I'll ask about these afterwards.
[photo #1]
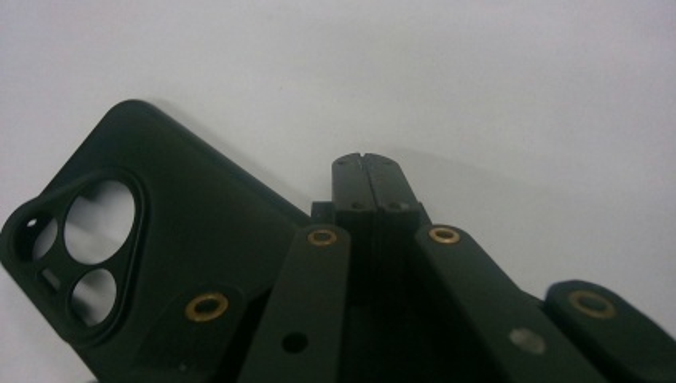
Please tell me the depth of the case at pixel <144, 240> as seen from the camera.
4.3 inches
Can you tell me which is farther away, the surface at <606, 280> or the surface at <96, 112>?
the surface at <96, 112>
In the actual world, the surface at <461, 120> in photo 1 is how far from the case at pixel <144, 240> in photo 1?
4.3 inches
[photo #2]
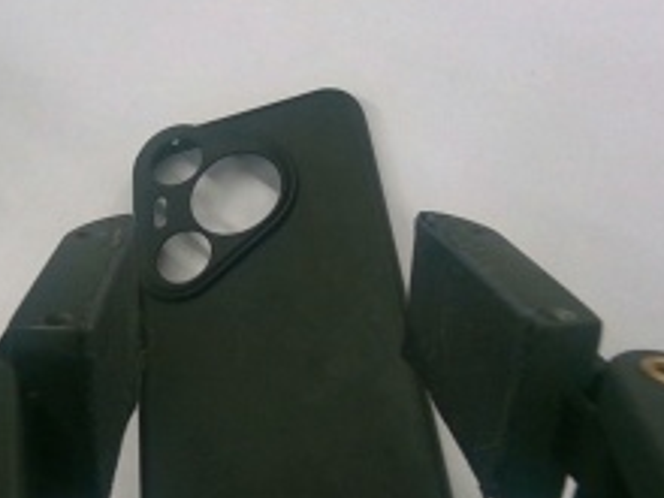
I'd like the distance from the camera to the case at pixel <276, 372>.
6.8 inches
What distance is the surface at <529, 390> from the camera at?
3.2 inches
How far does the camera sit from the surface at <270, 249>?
7.5 inches
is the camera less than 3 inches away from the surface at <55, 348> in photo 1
nope
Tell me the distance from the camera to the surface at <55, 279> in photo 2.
3.3 inches
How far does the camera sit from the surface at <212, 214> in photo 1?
4.1 inches
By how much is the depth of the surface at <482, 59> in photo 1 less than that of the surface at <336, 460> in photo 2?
1.7 inches
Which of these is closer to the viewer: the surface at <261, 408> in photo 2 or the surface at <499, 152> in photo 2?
the surface at <261, 408> in photo 2
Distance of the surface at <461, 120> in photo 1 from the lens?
4.4 inches
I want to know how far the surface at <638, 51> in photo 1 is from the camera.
4.2 inches
